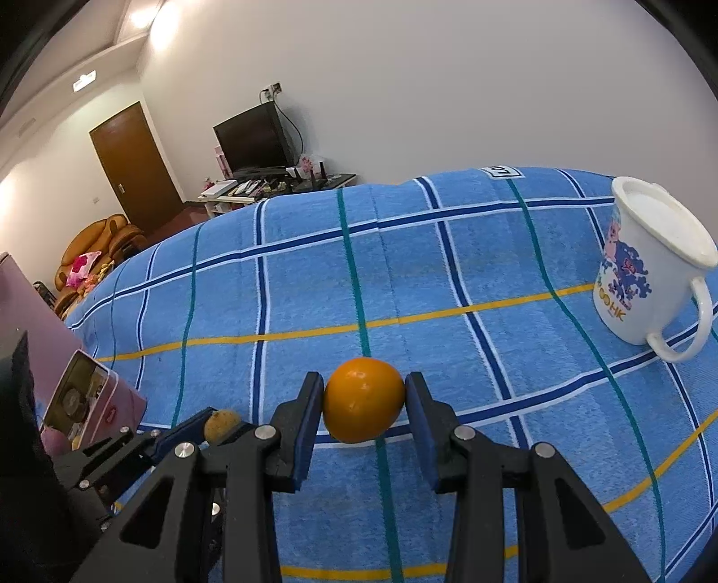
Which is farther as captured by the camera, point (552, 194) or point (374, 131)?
point (374, 131)

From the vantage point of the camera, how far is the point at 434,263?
20.2 centimetres

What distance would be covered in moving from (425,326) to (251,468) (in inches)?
5.75

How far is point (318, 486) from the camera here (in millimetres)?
124

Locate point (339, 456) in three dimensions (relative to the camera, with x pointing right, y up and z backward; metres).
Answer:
(-0.012, -0.081, -0.135)

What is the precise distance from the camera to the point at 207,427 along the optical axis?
0.136m

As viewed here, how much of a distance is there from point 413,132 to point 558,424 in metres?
1.235

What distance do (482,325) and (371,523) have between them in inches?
5.48

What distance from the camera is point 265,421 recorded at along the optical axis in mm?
154

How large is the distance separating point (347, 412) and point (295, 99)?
5.489 feet

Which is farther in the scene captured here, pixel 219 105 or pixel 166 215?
pixel 166 215

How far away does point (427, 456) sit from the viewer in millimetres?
73

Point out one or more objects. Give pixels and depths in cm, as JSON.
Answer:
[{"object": "orange", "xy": [364, 399], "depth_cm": 10.6}]

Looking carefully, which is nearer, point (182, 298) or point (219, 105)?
point (182, 298)

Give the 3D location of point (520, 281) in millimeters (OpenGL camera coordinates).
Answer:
(123, 21, -188)

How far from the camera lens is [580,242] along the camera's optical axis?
7.06 inches

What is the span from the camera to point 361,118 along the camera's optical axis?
1.096 meters

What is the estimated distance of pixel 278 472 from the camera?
0.210ft
